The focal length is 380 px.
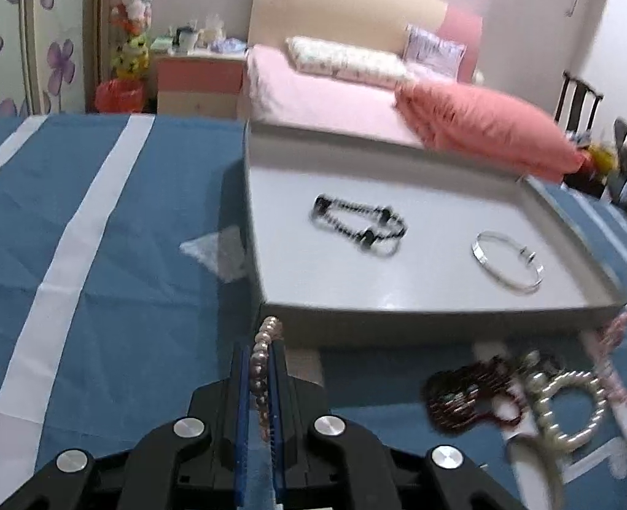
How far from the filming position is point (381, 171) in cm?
34.9

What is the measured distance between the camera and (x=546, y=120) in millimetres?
1277

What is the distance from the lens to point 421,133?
1358mm

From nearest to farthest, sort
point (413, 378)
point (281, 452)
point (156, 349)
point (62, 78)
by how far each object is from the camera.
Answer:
point (281, 452) < point (156, 349) < point (413, 378) < point (62, 78)

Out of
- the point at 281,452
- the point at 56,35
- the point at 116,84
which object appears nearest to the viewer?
the point at 281,452

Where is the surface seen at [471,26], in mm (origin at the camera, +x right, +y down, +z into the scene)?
(1082, -1453, 1974)

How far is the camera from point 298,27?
1849mm

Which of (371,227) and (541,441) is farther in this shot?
(371,227)

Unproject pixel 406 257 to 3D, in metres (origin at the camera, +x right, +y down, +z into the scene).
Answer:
(0.067, 0.002, 0.266)

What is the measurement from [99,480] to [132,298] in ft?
0.467

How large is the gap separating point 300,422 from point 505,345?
19.6 centimetres

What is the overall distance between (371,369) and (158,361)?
0.107 m

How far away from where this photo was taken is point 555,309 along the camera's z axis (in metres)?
0.211

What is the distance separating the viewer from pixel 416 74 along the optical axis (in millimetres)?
1818

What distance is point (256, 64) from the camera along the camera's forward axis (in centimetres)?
162.9

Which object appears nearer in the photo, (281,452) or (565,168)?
(281,452)

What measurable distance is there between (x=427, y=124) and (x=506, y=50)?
5.276ft

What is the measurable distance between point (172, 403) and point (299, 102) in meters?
1.341

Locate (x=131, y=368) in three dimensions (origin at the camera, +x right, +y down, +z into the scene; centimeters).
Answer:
(-8.3, 5.3, 15.5)

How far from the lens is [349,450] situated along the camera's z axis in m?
0.066

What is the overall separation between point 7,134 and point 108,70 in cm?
190.8

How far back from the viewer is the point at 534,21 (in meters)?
2.039

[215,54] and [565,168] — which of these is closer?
[565,168]
